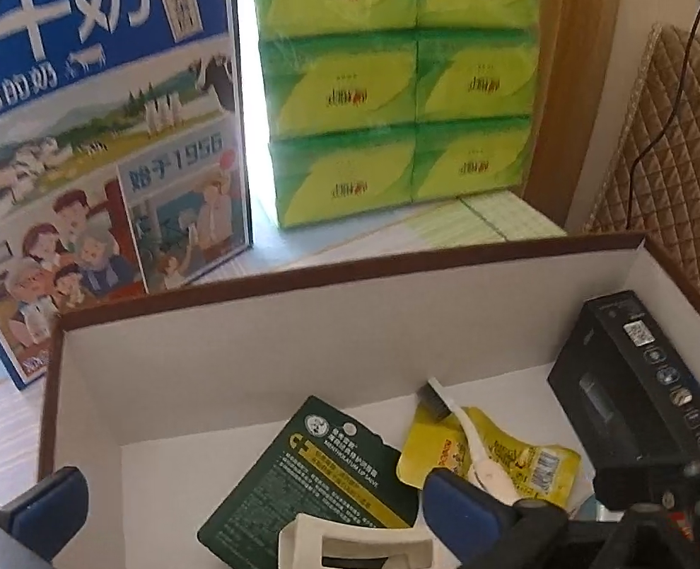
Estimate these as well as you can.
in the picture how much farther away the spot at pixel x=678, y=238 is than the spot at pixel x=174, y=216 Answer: 15.6 inches
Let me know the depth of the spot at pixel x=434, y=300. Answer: 11.1 inches
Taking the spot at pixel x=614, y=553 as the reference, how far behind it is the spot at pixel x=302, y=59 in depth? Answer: 11.8 inches
